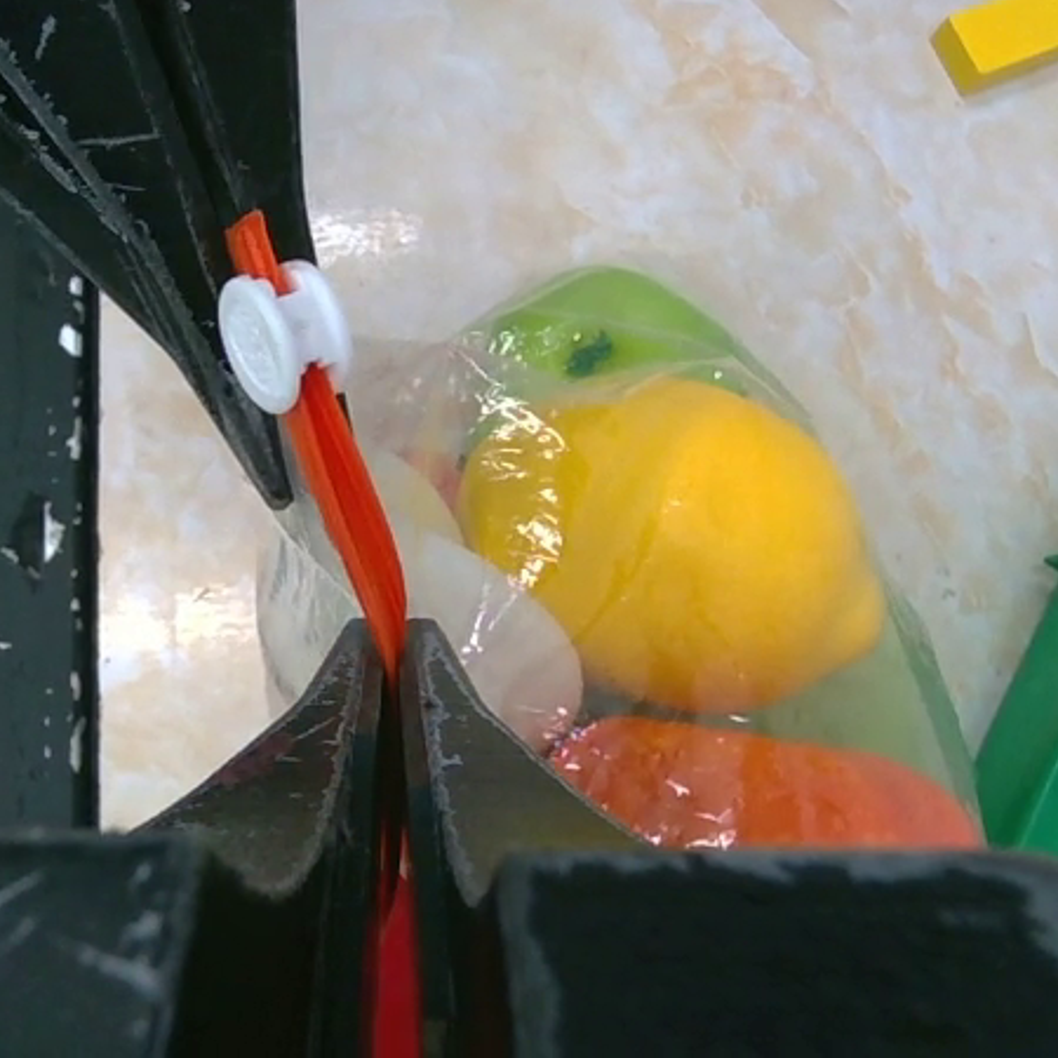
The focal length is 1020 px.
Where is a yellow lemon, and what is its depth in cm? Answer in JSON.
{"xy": [654, 504], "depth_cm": 18.4}
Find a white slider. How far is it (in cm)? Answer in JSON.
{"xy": [288, 335], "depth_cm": 11.6}
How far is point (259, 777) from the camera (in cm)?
8.8
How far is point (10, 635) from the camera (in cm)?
30.3
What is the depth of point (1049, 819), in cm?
24.7
